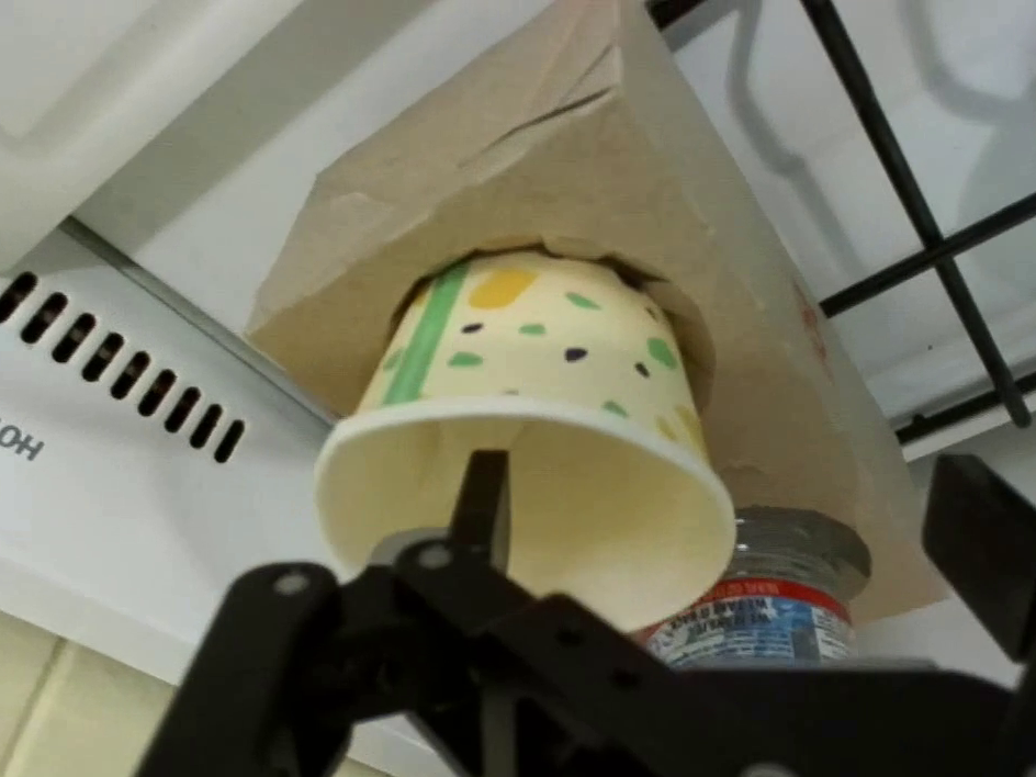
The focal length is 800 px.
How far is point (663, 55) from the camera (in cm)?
20.7
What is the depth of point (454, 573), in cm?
11.2
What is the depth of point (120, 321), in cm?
28.9
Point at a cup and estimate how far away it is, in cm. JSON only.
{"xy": [531, 369], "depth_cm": 15.0}
